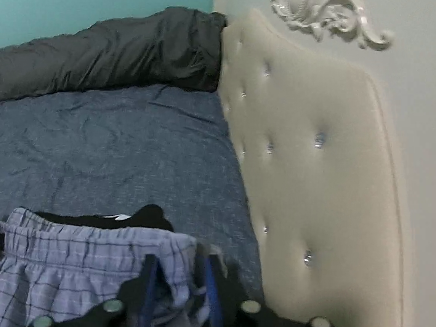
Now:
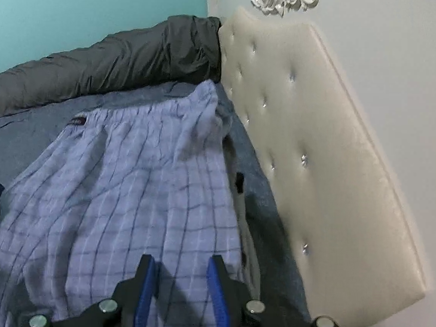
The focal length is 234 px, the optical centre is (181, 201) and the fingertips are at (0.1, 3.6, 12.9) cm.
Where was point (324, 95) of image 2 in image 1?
[363, 201]
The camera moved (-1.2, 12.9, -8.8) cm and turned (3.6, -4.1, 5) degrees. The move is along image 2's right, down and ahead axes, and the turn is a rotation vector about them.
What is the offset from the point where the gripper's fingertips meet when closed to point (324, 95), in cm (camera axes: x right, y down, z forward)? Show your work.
Same point in image 1: (363, 201)
Lens distortion: too large to triangulate
Estimated depth: about 23.3 cm
Right of the camera: about 18.0 cm
Down from the camera: about -13.4 cm
From the fingertips = (right, down, depth) - fingertips = (18.0, -13.4, 23.3) - (0.1, 3.6, 12.9) = (17.9, -17.0, 10.4) cm
Between the fingers? no
